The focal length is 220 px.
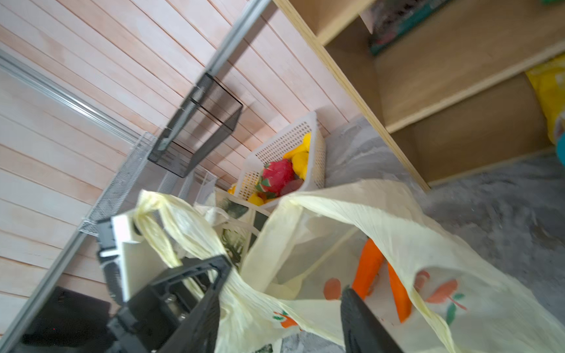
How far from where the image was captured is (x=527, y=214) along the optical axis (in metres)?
0.291

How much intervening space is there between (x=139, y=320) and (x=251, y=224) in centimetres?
30.4

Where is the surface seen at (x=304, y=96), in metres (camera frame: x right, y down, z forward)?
(0.063, -0.220, 0.646)

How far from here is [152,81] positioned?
2.201ft

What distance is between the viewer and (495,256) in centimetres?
29.4

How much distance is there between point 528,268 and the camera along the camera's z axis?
269 millimetres

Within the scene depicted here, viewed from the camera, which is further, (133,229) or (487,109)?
(487,109)

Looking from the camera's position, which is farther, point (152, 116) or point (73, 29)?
point (152, 116)

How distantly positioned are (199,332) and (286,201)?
20.6cm

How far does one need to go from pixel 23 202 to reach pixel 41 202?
34mm

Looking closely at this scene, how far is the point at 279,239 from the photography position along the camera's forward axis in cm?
26.6

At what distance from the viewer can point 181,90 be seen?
68.2 centimetres

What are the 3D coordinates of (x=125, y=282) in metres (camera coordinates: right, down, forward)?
(-0.156, 0.099, 0.216)

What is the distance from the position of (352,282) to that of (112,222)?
33.1 cm

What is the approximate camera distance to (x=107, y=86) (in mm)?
705

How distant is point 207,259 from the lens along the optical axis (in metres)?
0.213

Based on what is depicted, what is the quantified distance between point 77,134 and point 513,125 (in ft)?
3.633

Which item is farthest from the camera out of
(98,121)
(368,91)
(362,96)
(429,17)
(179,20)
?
(98,121)

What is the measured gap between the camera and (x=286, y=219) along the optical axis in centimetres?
27.0

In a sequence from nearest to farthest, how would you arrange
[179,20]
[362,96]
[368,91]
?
[362,96] → [368,91] → [179,20]

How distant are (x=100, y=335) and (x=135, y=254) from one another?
0.089m

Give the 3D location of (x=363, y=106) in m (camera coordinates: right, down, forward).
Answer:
(0.102, -0.083, 0.280)

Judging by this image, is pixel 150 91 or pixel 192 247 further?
pixel 150 91
